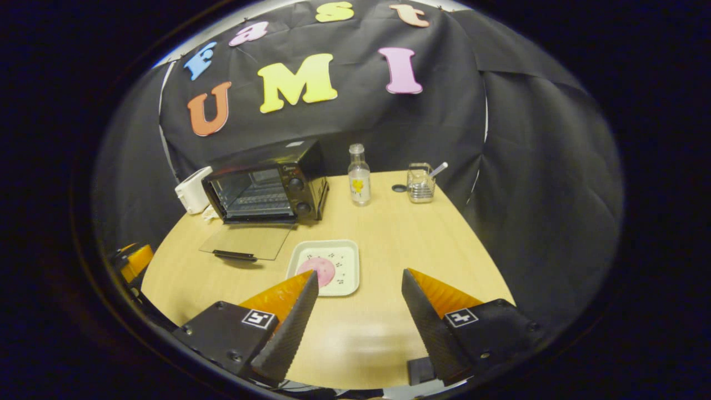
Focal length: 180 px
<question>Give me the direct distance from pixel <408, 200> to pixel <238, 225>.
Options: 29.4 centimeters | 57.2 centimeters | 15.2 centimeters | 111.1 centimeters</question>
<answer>57.2 centimeters</answer>
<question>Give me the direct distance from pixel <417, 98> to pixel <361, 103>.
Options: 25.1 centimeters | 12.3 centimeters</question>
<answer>25.1 centimeters</answer>
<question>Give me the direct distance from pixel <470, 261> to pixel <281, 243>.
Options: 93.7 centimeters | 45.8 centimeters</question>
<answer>45.8 centimeters</answer>
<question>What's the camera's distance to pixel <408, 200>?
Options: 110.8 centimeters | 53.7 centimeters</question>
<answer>53.7 centimeters</answer>
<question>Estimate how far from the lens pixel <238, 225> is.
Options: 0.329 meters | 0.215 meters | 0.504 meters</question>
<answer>0.504 meters</answer>
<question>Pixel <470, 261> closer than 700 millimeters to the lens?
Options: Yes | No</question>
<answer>Yes</answer>
